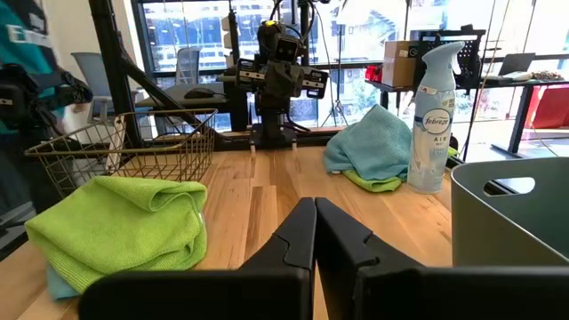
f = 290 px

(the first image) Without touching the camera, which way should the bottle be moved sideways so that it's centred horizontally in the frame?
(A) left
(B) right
(A) left

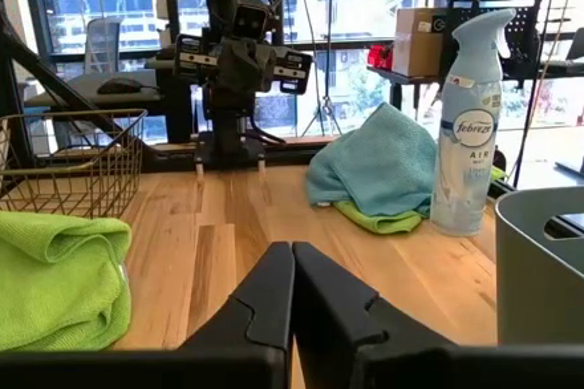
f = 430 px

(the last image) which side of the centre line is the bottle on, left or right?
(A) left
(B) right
(B) right

